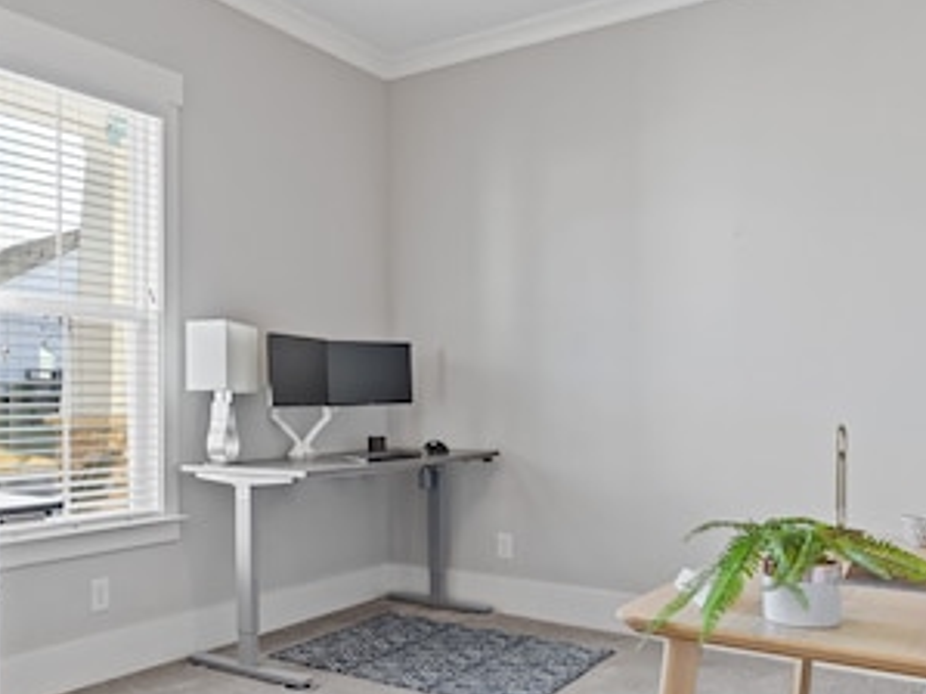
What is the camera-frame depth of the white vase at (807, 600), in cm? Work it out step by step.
Opposite edges: (761, 596), (843, 596)
True span parallel to the image plane ≈ 14.0 cm
Apparent span = 843 − 761 = 82 px
Focal length ≈ 960 px
Distance from the camera = focal length × true span / apparent span = 960 × 14.0 / 82 = 163.9 cm
